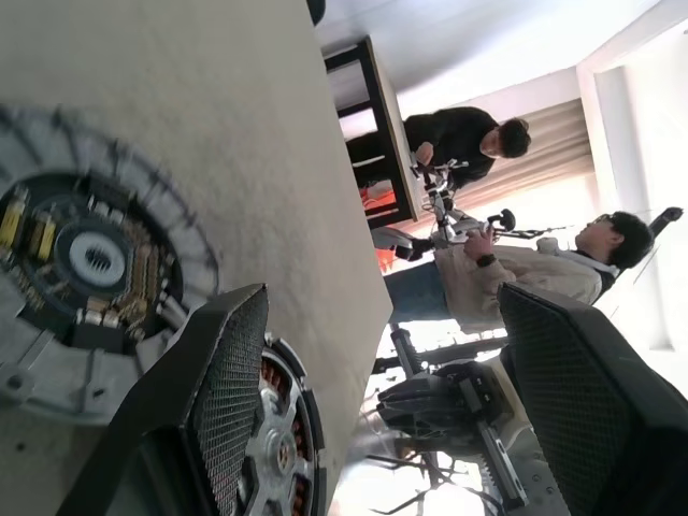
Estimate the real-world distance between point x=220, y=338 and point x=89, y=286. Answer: 3.1 inches.
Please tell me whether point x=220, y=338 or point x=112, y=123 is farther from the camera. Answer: Point x=112, y=123.
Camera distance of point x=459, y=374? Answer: 12.7 inches.
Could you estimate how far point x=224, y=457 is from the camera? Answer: 2.8 inches.
